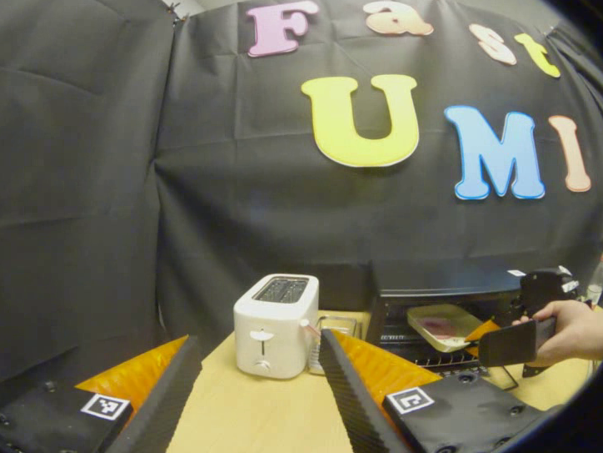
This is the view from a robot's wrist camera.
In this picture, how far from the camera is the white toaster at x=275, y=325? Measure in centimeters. 41.2 centimeters
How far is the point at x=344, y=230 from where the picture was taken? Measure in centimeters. 73.9 centimeters
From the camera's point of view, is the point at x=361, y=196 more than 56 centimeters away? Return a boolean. true
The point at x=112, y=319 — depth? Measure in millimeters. 546 millimeters
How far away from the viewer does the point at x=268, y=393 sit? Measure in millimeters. 395 millimeters
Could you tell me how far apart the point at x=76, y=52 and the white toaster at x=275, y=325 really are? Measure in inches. 40.5 inches
